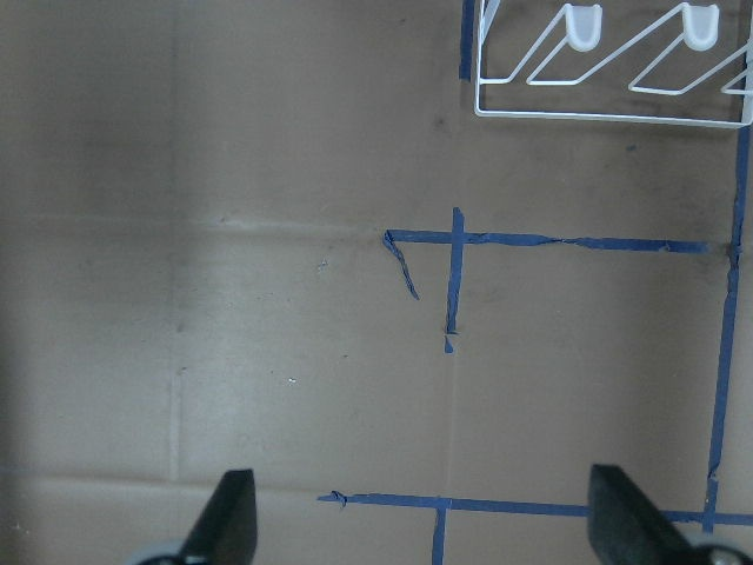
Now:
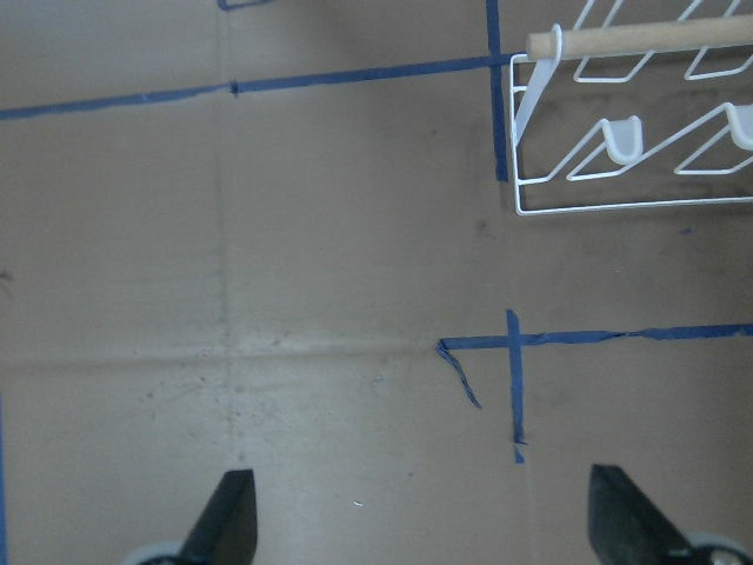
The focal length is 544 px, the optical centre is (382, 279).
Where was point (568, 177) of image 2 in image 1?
[528, 80]
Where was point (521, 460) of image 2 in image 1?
[450, 350]
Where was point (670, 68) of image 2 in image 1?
out of view
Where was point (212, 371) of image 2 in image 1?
[155, 242]
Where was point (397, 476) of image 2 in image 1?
[332, 357]
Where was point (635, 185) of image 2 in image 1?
[590, 97]
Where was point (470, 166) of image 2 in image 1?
[434, 59]
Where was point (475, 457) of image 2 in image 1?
[409, 344]
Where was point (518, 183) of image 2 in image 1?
[479, 81]
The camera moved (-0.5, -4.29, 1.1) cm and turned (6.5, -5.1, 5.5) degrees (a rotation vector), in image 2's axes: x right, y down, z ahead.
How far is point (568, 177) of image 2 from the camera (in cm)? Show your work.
Match in image 1: (528, 80)
Lens distortion: small
With the camera's turn undone = (528, 80) rotated by (-6.5, 5.1, -5.5) degrees = (558, 128)
Shift in y = 128 − 177 = -49 px
Pixels from centre = 128 − 279 = -151 px
Depth = (focal length × move down − pixels from centre × move ahead) ÷ shift = (544 × (-4.29) − (-151) × 1.1) ÷ (-49) = (-2333.76 − (-166.1)) ÷ (-49) = -2167.66 ÷ (-49) = 44.2 cm
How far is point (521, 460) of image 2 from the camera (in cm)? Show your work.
Match in image 1: (450, 350)
Lens distortion: small
With the camera's turn undone = (450, 350) rotated by (-6.5, 5.1, -5.5) degrees = (512, 406)
Shift in y = 406 − 460 = -54 px
Pixels from centre = 406 − 279 = 127 px
Depth = (focal length × move down − pixels from centre × move ahead) ÷ shift = (544 × (-4.29) − 127 × 1.1) ÷ (-54) = (-2333.76 − 139.7) ÷ (-54) = -2473.46 ÷ (-54) = 45.8 cm
